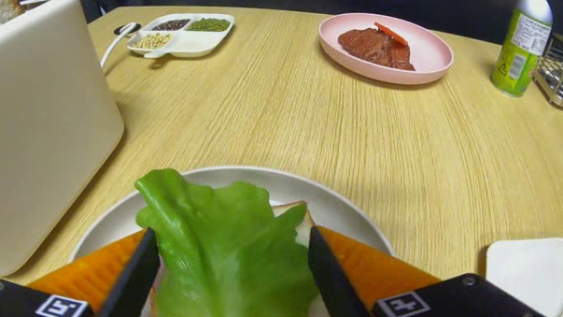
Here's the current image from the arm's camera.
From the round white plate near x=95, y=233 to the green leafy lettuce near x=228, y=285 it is 9.6 centimeters.
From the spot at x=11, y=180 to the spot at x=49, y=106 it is 6.4 centimeters.
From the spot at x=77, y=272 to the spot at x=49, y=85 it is 14.3 centimeters.
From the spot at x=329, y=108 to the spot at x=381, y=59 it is 11.7 centimeters.
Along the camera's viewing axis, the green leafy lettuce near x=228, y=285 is 13.1 centimeters out.
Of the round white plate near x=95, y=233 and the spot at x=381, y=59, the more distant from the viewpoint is the spot at x=381, y=59.
